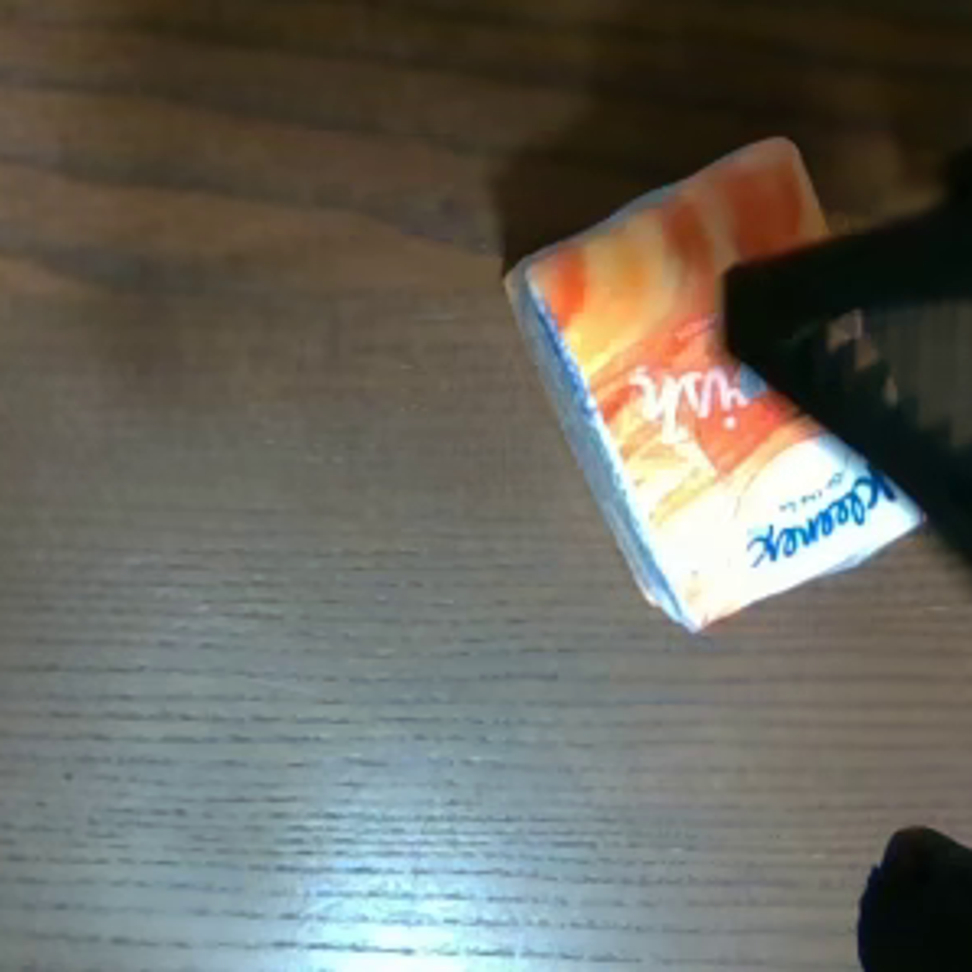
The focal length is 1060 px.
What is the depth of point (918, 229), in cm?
12.4
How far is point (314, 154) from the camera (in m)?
0.203
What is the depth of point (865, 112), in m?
0.204
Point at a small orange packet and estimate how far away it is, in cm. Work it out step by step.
Location: (745, 503)
Edges: (644, 200), (802, 583)
Size in pixels = sqrt((802 - 644)^2 + (583 - 200)^2) = 414 px
True size: about 7.2 cm
Distance = focal length * true size / size in pixels = 1060 * 7.2 / 414 = 18.4 cm
